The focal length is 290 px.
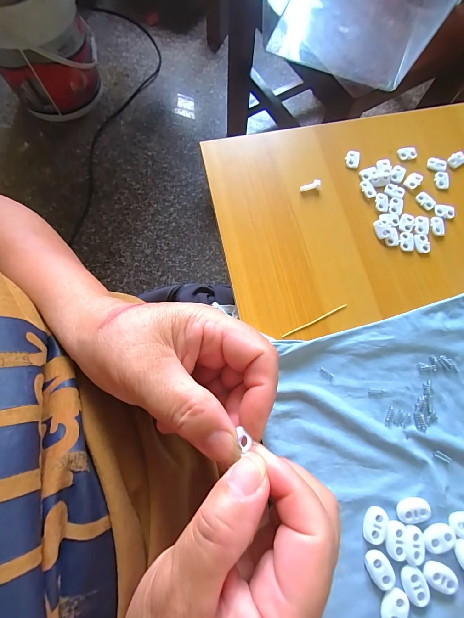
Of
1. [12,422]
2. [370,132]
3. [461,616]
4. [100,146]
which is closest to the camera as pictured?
[12,422]

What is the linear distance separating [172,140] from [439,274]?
979 mm

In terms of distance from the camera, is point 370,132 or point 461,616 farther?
point 370,132

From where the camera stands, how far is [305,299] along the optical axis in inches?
9.59

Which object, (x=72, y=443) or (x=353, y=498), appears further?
(x=353, y=498)

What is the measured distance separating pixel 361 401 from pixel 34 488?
0.211 meters

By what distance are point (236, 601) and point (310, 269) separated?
0.702ft

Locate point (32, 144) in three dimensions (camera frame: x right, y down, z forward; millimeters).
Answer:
(-696, -576, 1000)

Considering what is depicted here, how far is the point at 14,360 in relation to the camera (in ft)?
0.455

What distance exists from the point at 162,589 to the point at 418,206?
33.2cm

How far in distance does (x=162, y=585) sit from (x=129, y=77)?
1.383 meters

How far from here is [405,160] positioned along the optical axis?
0.941 ft

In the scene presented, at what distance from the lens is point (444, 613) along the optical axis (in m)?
0.188

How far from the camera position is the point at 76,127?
0.991m

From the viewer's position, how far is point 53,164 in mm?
983

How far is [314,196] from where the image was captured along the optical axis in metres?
0.271

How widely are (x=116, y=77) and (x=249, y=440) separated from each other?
1354 mm

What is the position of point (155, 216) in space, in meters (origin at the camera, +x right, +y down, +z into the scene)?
(-0.238, -0.286, 0.884)

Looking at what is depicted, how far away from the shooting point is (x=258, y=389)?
136 millimetres

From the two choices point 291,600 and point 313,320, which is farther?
point 313,320

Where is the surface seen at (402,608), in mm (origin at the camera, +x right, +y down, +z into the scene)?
(110, 193, 185)

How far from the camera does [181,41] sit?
1098 millimetres

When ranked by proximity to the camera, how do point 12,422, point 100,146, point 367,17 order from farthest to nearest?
point 100,146
point 367,17
point 12,422
